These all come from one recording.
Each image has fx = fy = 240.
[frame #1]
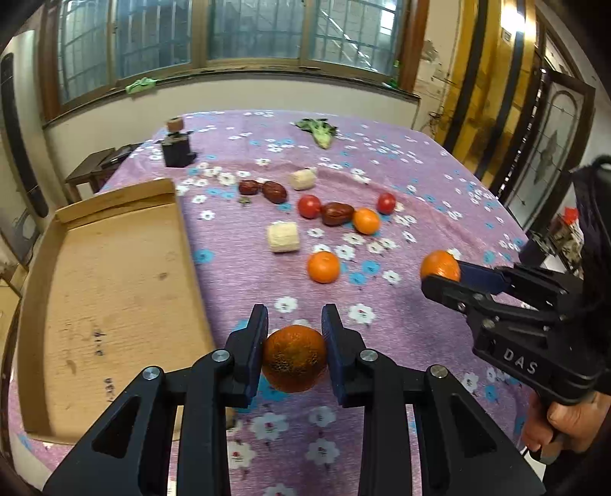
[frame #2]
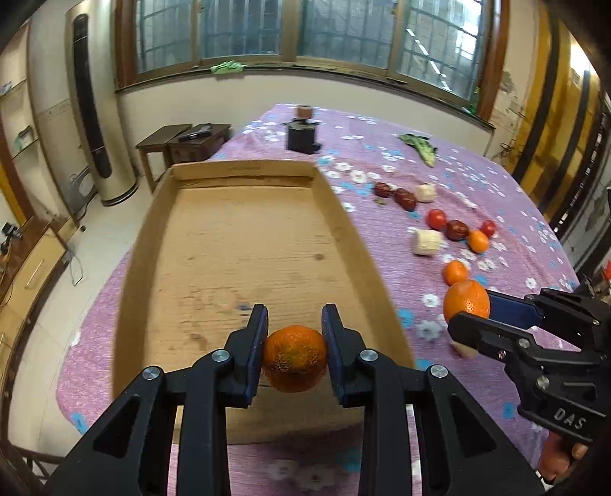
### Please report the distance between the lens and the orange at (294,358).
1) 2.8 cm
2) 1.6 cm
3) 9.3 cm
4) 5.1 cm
3) 9.3 cm

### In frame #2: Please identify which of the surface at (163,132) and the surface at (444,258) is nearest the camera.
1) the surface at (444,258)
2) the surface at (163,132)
1) the surface at (444,258)

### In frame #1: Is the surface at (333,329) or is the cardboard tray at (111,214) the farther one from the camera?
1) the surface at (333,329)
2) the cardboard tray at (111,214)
2) the cardboard tray at (111,214)

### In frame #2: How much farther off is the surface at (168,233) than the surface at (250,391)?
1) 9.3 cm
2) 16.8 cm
2) 16.8 cm

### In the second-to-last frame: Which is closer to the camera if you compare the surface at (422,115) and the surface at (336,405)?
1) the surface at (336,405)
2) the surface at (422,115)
1) the surface at (336,405)

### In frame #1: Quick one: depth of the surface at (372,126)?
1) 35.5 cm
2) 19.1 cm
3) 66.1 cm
3) 66.1 cm

